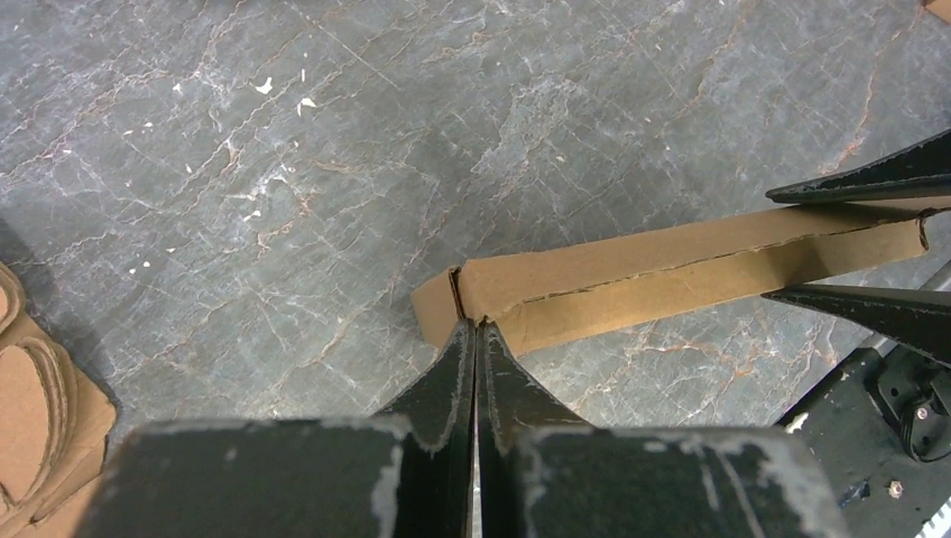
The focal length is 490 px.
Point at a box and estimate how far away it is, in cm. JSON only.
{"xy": [560, 296], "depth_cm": 15.6}
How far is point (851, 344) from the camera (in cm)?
34.3
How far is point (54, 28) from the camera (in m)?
0.260
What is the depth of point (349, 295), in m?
0.273
